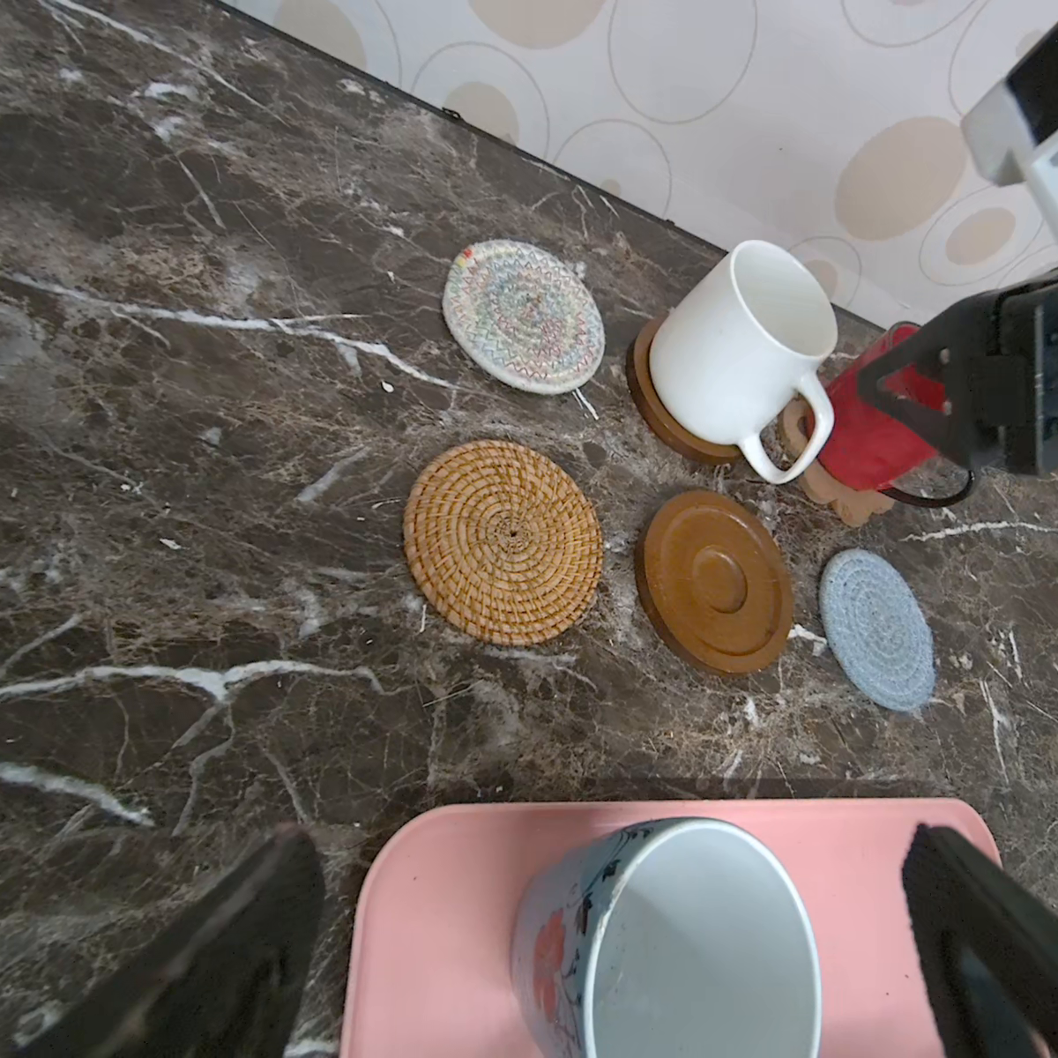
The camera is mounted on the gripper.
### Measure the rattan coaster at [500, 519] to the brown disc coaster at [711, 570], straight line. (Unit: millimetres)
134 mm

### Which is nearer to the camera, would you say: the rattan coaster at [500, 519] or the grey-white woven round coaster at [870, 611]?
The rattan coaster

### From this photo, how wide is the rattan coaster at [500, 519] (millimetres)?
106 mm

